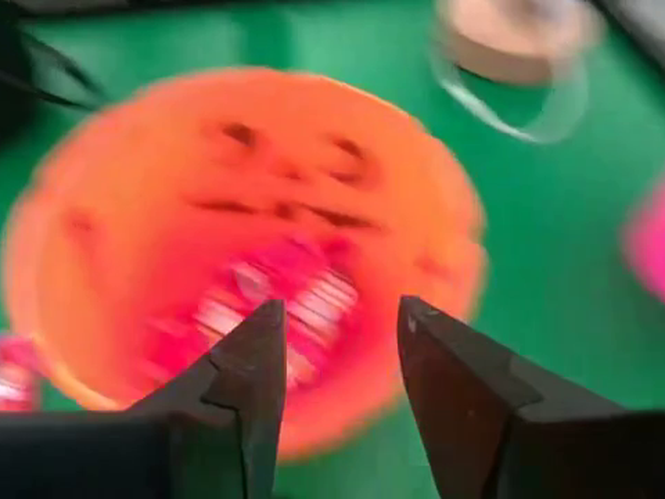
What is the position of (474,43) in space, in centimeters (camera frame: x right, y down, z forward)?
(13.0, -19.0, 42.5)

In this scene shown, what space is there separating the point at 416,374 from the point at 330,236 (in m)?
0.197

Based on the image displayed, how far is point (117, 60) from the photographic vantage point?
1.441 ft

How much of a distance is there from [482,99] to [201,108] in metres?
0.294

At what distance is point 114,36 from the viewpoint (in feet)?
1.514

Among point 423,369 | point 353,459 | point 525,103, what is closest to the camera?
point 423,369

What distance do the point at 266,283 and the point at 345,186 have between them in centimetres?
7.4

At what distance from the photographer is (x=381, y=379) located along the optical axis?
5.96 inches

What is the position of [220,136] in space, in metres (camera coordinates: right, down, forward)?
(-0.062, -0.062, 0.244)

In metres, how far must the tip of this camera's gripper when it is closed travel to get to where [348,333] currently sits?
0.148

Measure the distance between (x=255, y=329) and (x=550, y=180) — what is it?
1.154 feet

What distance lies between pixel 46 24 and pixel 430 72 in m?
0.417

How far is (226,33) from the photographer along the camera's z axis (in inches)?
18.55

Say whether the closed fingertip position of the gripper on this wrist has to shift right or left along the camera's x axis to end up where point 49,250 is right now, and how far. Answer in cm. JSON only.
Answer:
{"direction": "left", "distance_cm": 11.9}

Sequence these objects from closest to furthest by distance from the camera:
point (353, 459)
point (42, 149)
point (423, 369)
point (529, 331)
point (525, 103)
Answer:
point (423, 369) < point (353, 459) < point (529, 331) < point (42, 149) < point (525, 103)

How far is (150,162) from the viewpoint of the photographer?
0.230 metres

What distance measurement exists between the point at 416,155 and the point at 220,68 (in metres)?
0.305

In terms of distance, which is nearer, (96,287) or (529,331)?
(96,287)

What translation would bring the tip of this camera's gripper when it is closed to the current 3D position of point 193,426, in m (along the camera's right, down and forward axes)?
(-0.014, -0.002, -0.071)

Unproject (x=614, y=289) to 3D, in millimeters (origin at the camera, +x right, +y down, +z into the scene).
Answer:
(191, 27, 321)

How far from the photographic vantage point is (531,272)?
1.067 feet

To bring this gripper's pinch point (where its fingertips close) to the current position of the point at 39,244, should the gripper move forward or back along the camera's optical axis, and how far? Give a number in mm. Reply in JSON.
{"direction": "forward", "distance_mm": 62}

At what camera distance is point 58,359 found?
14.7 centimetres

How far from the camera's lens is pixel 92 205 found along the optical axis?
0.205 meters

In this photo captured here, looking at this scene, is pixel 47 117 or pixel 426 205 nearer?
pixel 426 205

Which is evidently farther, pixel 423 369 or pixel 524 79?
pixel 524 79

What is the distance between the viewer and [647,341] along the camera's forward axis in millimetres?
301
